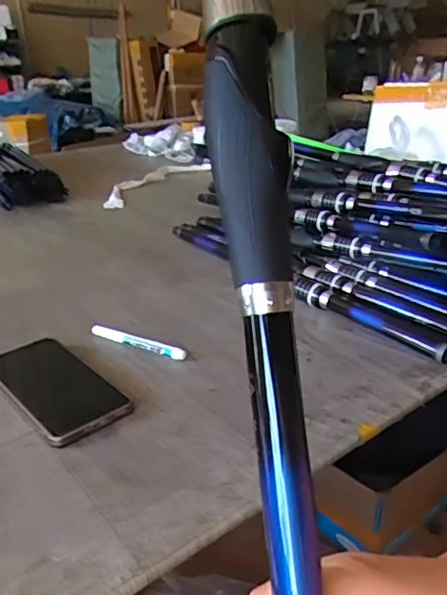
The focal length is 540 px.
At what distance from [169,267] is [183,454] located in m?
0.420

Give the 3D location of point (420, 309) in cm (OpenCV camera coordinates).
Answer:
(21.5, 1.4, 58.7)

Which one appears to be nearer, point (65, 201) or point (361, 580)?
point (361, 580)

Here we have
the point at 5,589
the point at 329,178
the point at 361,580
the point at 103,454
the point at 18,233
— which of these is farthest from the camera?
the point at 18,233

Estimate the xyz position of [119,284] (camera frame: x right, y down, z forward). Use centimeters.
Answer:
(-14.1, -1.8, 73.4)

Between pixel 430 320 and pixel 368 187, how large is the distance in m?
0.249

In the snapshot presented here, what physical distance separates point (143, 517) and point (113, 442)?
0.085 m

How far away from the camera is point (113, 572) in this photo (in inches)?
12.52

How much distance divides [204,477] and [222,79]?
0.278 m

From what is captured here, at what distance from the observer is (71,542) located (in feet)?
1.113

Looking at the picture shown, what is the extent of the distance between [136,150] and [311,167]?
3.143 ft

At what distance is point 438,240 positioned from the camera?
0.587 m

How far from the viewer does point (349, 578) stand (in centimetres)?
20.5

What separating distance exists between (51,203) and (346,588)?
3.517ft

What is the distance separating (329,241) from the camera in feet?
2.352

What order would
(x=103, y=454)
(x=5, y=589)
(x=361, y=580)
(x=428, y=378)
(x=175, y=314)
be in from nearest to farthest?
(x=361, y=580), (x=5, y=589), (x=103, y=454), (x=428, y=378), (x=175, y=314)

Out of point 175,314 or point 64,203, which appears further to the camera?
point 64,203

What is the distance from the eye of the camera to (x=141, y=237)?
36.43 inches

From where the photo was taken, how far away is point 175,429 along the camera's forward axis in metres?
0.438

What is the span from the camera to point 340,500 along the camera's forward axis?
96.2 centimetres

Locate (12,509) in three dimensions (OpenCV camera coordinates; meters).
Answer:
(-0.144, 0.145, 0.365)

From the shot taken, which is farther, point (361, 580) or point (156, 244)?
point (156, 244)

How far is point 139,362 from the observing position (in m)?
0.537
